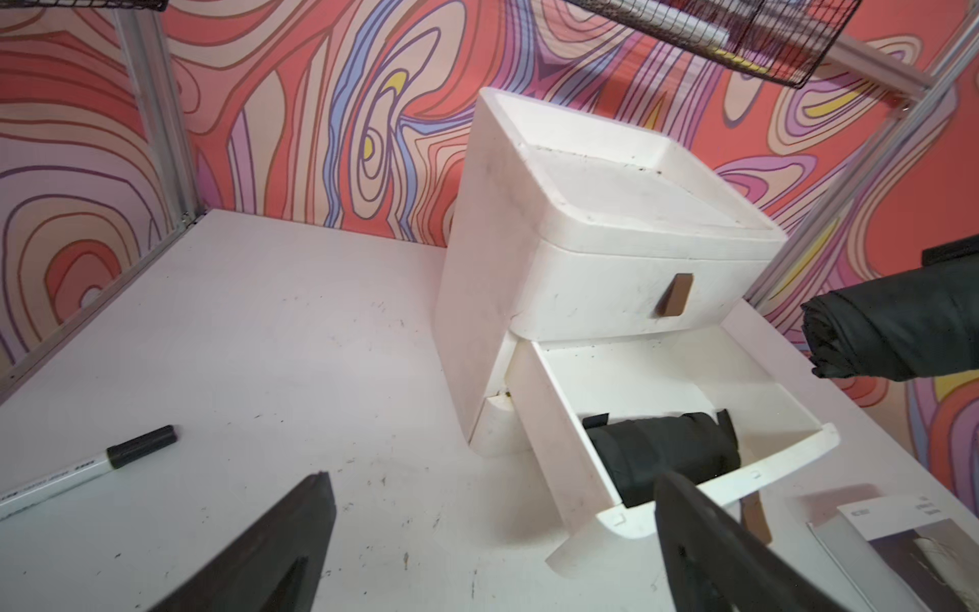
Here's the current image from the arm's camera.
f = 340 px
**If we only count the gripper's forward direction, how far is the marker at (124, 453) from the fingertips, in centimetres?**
12.2cm

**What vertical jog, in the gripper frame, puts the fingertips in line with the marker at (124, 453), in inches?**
down: 5.1in

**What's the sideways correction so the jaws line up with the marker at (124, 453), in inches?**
left: 11.1in

